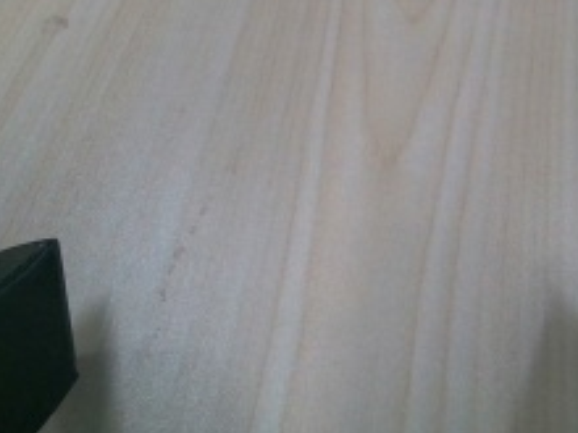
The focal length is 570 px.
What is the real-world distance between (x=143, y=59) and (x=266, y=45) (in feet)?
0.09

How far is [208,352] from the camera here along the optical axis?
3.77 inches

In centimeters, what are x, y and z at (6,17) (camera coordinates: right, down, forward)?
(-6.6, -4.7, 13.3)

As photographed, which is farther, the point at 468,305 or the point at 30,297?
the point at 468,305

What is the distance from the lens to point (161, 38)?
13.0 cm

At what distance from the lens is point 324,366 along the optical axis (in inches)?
3.74

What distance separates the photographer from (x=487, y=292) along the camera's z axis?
0.332 ft

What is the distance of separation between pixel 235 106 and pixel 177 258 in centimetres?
3.6

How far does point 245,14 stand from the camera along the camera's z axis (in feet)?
0.44

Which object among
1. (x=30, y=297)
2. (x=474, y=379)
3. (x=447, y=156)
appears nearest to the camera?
(x=30, y=297)

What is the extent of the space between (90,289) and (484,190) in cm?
7.7

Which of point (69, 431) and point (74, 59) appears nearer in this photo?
point (69, 431)

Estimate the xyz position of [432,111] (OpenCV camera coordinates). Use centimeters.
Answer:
(3.0, -2.2, 12.1)

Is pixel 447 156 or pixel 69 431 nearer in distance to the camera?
pixel 69 431

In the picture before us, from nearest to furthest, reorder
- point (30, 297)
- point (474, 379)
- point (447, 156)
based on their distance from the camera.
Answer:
point (30, 297) → point (474, 379) → point (447, 156)

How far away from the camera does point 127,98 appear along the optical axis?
0.12 metres

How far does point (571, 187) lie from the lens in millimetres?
112

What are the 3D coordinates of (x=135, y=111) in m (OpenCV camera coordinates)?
(-0.032, -0.022, 0.120)

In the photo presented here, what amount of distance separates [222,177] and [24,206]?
1.50 inches

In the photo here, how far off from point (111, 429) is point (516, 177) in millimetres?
88

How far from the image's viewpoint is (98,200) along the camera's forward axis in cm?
11.0

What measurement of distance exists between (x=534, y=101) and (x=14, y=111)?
11.1cm

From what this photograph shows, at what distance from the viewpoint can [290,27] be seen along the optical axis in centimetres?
13.2
